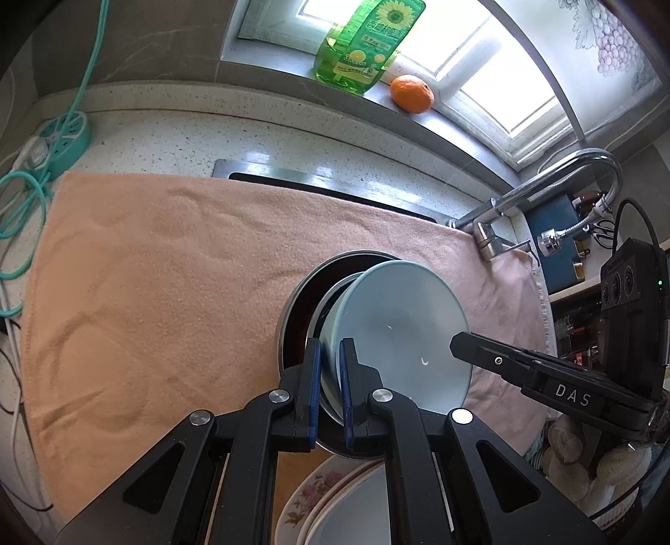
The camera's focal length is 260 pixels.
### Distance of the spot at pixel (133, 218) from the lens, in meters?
0.177 m

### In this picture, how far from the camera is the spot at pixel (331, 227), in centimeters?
26.8 cm

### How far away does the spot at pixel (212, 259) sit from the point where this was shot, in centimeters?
20.0 cm

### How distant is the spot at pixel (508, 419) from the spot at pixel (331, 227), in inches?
16.3 in

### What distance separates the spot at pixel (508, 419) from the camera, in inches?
12.0 in

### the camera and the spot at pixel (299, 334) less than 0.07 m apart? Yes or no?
No

